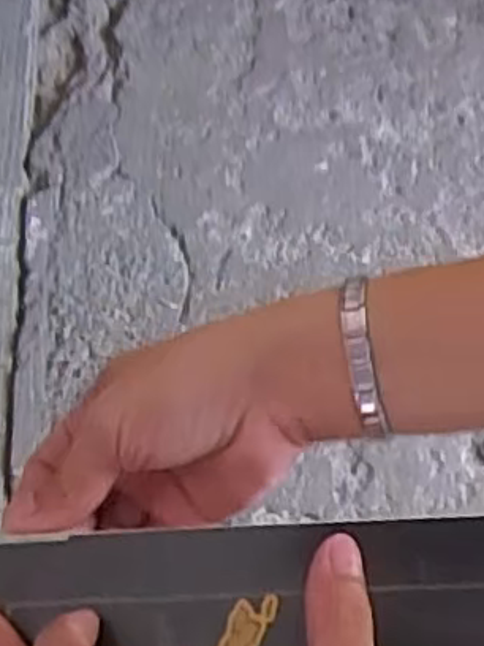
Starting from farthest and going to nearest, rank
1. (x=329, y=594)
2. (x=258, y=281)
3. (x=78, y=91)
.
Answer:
1. (x=78, y=91)
2. (x=258, y=281)
3. (x=329, y=594)

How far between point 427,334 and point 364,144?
3.261 ft

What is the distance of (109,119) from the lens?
131.9 cm

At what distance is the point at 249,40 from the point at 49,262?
18.27 inches

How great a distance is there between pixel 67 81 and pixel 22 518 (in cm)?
109.7

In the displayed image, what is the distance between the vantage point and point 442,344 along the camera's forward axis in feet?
1.06

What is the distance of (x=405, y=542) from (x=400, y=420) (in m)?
0.04

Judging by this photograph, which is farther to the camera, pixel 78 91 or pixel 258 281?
pixel 78 91

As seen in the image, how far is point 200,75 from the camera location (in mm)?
1353

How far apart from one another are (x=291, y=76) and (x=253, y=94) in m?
0.06

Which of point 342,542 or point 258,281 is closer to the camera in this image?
point 342,542

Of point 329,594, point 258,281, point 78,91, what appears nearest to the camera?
point 329,594

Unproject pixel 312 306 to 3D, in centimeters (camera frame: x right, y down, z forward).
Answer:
(2.6, -0.6, 34.2)

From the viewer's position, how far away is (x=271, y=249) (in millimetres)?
1191

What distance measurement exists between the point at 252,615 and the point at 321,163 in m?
0.98

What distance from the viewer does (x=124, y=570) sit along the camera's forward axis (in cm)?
34.7

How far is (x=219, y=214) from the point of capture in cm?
124.5

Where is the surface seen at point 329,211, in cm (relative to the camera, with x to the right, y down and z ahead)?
(11.7, -14.8, 120.7)

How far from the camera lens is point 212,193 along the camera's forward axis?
1259mm

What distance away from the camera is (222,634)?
337 mm

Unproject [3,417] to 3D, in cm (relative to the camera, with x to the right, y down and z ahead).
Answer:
(-28.6, 11.2, 115.5)

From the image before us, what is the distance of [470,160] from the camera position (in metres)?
1.24
